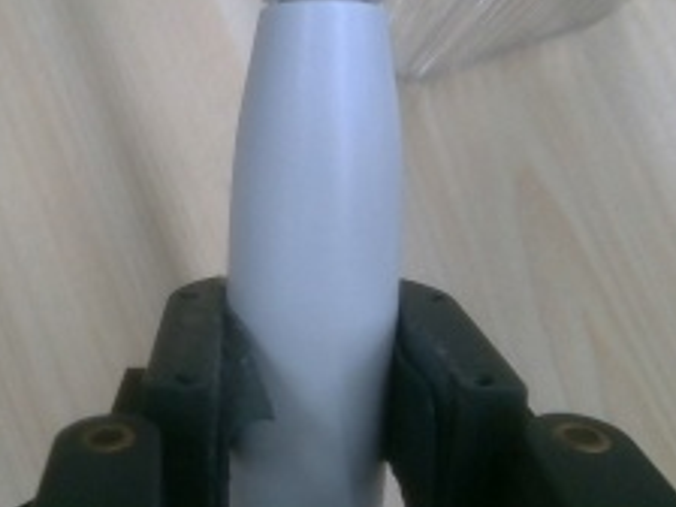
<question>What is the depth value of the white pen-like stick at pixel (315,227)? A rough figure will do.</question>
<answer>85 mm</answer>
<question>What is the depth value of the spot at (481,360)? A rough figure will do.</question>
<answer>81 mm</answer>
<question>What is the depth value of the spot at (375,89)? A rough figure will do.</question>
<answer>86 mm</answer>
<question>What is the depth value of the spot at (276,13)? A rough figure will do.</question>
<answer>83 mm</answer>
<question>What is the depth value of the spot at (101,31)? A rough figure will do.</question>
<answer>175 mm</answer>
<question>What is the depth value of the spot at (535,86)? A rough figure will do.</question>
<answer>207 mm</answer>
<question>Give me the range from the camera to the spot at (502,267). A rough figure will do.</question>
<answer>194 mm</answer>
